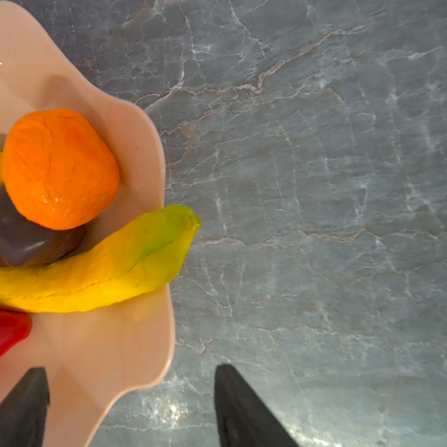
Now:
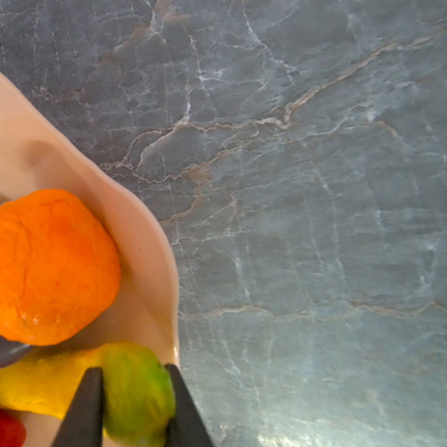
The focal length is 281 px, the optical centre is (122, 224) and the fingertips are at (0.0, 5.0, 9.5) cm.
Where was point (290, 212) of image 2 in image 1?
[260, 160]
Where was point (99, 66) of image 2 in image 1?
[109, 39]
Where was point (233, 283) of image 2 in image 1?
[214, 220]
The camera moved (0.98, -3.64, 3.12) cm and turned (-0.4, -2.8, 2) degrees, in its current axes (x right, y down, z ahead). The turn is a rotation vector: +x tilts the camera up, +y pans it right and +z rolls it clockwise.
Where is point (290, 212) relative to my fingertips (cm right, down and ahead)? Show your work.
Match in image 1: (260, 160)
Lens distortion: small
Without the rotation = (260, 160) rotated by (0.4, 2.8, -2) degrees = (275, 151)
Disparity in y = 151 − 212 = -61 px
Pixels from centre = 151 − 224 = -73 px
Depth = (focal length × move down − pixels from centre × move ahead) ÷ disparity = (281 × (-3.64) − (-73) × 3.12) ÷ (-61) = (-1022.84 − (-227.76)) ÷ (-61) = -795.08 ÷ (-61) = 13.0 cm
Right of the camera = (x − centre x) × depth ÷ focal length = (290 − 122) × 13.0 ÷ 281 = 7.8 cm
Down from the camera = (y − centre y) × depth ÷ focal length = (212 − 224) × 13.0 ÷ 281 = -0.6 cm
Offset = (right, down, depth) − fingertips = (7.8, -0.6, 13.0) − (0.0, 5.0, 9.5) = (7.8, -5.6, 3.5) cm
Between the fingers? no
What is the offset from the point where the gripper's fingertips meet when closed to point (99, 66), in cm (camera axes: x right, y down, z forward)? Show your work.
Match in image 1: (109, 39)
Lens distortion: small, but non-square pixels can throw off triangulation
Estimated depth ≈ 16.7 cm
Right of the camera ≈ -1.4 cm
Down from the camera ≈ -8.8 cm
Offset = (right, down, depth) − fingertips = (-1.4, -8.8, 16.7) − (0.0, 5.0, 9.5) = (-1.4, -13.8, 7.2) cm
Between the fingers? no
